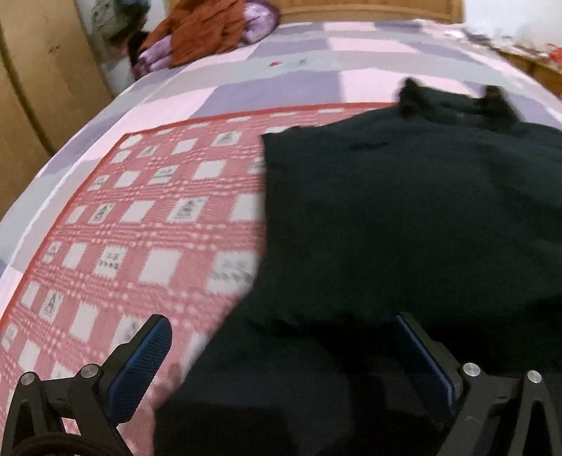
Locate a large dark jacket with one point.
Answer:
[403, 218]

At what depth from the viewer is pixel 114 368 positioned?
5.2 cm

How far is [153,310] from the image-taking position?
0.143 meters

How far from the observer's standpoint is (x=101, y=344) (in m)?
0.125

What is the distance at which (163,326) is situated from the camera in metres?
0.089

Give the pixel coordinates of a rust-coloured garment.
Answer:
[203,27]

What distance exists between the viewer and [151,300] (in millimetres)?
148

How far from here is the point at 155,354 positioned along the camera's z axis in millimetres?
78

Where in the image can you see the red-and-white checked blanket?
(147,224)
